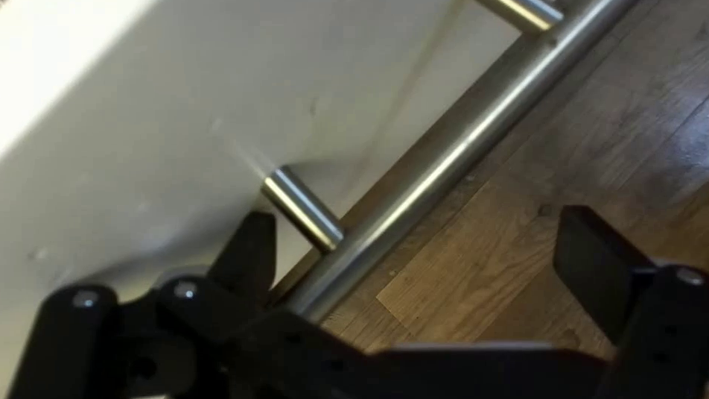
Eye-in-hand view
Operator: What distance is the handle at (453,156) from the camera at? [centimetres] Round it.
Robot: The depth is 13 centimetres.
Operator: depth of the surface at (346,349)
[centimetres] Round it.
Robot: It's roughly 9 centimetres from the lens.
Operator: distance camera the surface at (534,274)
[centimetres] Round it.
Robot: I'd say 97 centimetres.
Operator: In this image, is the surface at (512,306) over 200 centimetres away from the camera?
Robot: no
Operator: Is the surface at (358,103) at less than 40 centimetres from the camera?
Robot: yes
